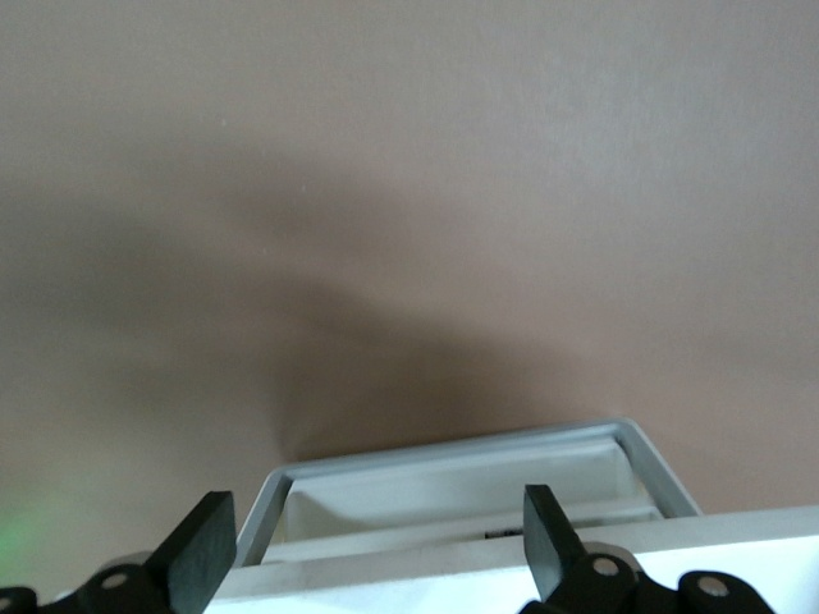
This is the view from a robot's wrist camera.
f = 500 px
**Give me the side offset to the grey-framed drawer @ <447, 494>, measured from the fingertips.**
0.035 m right

**Determine the axial distance between the fingertips and the grey-framed drawer @ <447, 494>.**
Roughly 0.197 m

